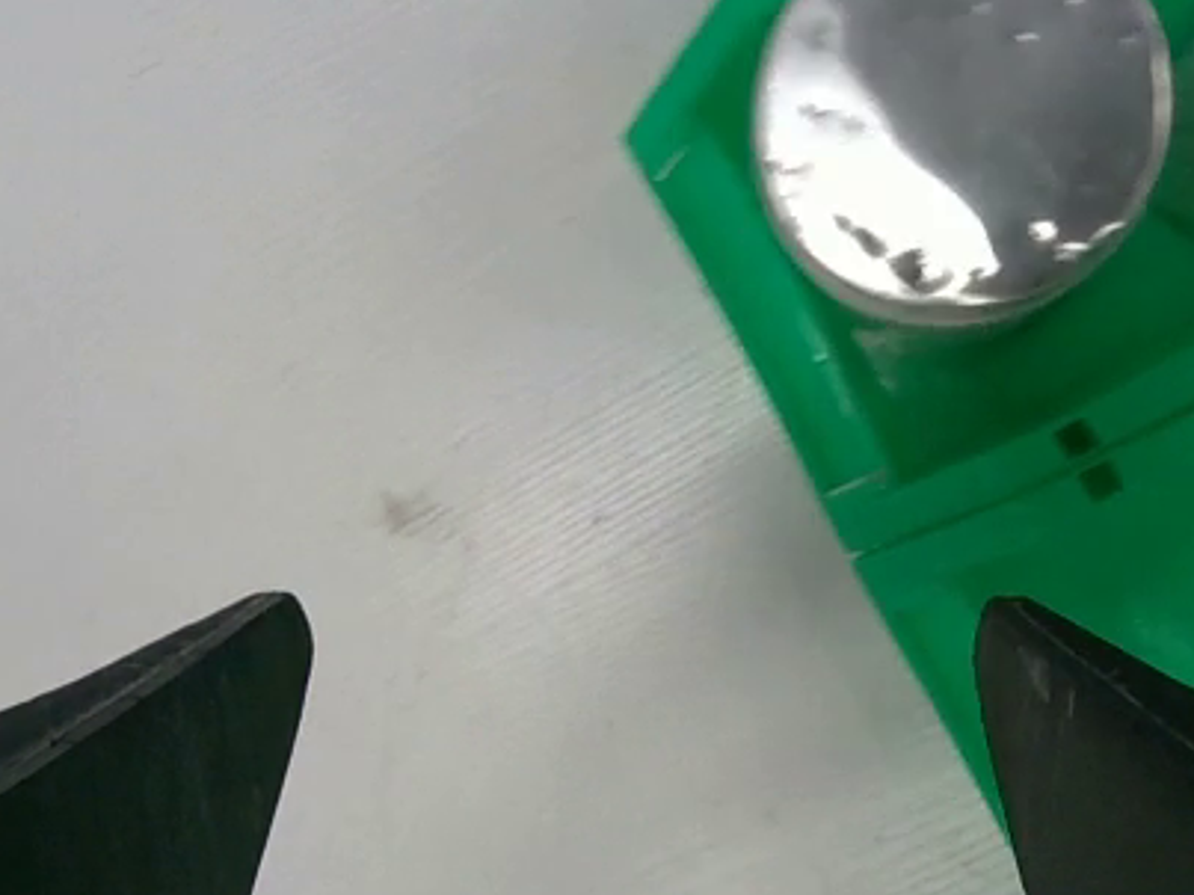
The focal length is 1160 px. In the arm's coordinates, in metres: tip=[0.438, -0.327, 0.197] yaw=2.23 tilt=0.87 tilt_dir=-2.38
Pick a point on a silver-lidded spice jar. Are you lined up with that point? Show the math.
Silver-lidded spice jar: at (964, 93)
Spot straight below the gripper: (748, 533)
Offset right in the picture ≈ 0.042 m
Offset up in the picture ≈ 0.070 m
Picture right, in the arm's axes = (cos(yaw), sin(yaw)) = (cos(2.23), sin(2.23)) = (-0.612, 0.790)
Picture up, in the arm's axes = (-sin(yaw), cos(yaw)) = (-0.790, -0.612)
Move = offset right × picture right + offset up × picture up = 0.042 × (-0.612, 0.790) + 0.070 × (-0.790, -0.612) = (-0.081, -0.010) m
Target = tip + move = (0.438, -0.327) + (-0.081, -0.010) = (0.357, -0.337) m
Length of the move = √((-0.081)² + (-0.010)²) = 0.082 m
Lined up (within 0.02 m)? 0.082 ≥ 0.02, so no
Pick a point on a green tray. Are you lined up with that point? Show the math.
Green tray: at (916, 434)
Spot straight below the gripper: (748, 533)
Offset right in the picture ≈ 0.044 m
Offset up in the picture ≈ 0.026 m
Picture right, in the arm's axes = (cos(yaw), sin(yaw)) = (cos(2.23), sin(2.23)) = (-0.612, 0.790)
Picture up, in the arm's axes = (-sin(yaw), cos(yaw)) = (-0.790, -0.612)
Move = offset right × picture right + offset up × picture up = 0.044 × (-0.612, 0.790) + 0.026 × (-0.790, -0.612) = (-0.047, 0.019) m
Target = tip + move = (0.438, -0.327) + (-0.047, 0.019) = (0.391, -0.308) m
Length of the move = √((-0.047)² + 0.019²) = 0.051 m
Lined up (within 0.02 m)? 0.051 ≥ 0.02, so no
